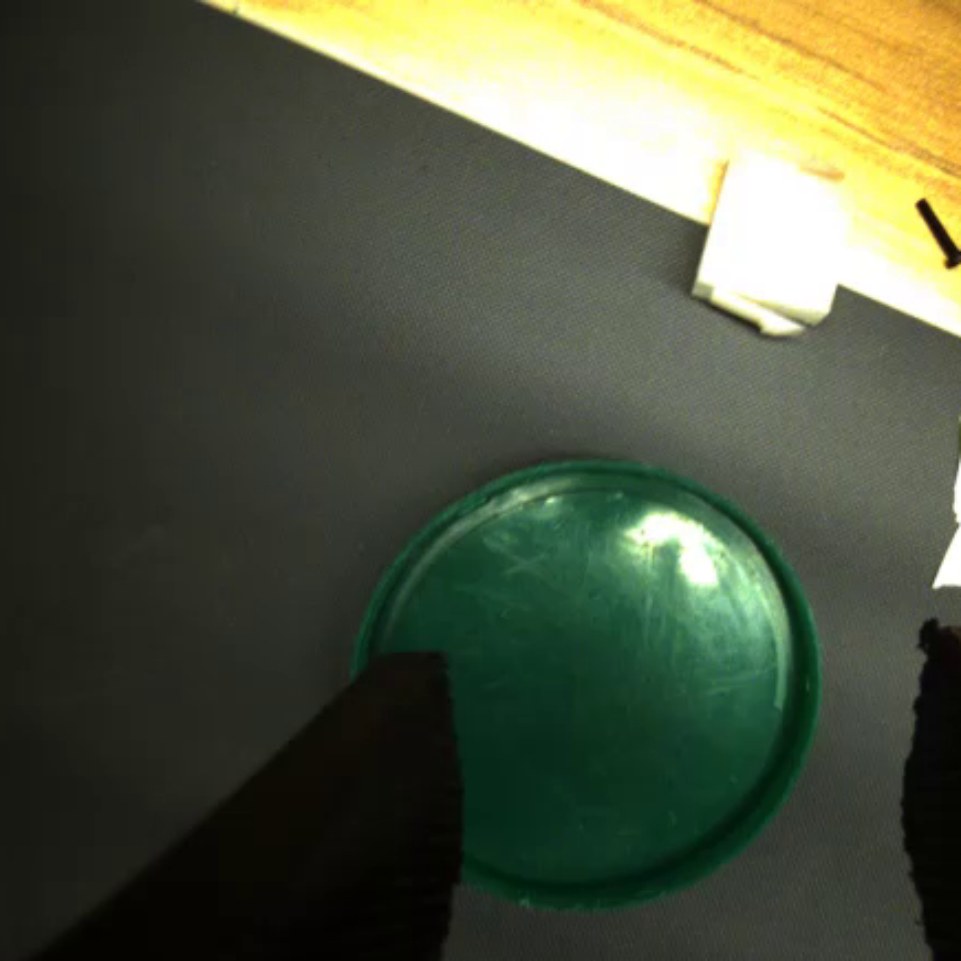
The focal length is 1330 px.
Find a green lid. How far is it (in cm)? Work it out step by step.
Location: (620, 627)
Endpoints: (500, 482), (706, 874)
Size in pixels = √((706 - 500)² + (874 - 482)²) = 443 px
Actual size ≈ 7.5 cm
Depth = focal length · actual size / size in pixels = 1330 · 7.5 / 443 = 22.5 cm
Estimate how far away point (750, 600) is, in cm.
22.5
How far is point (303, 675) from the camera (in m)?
0.227
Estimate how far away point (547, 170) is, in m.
0.222
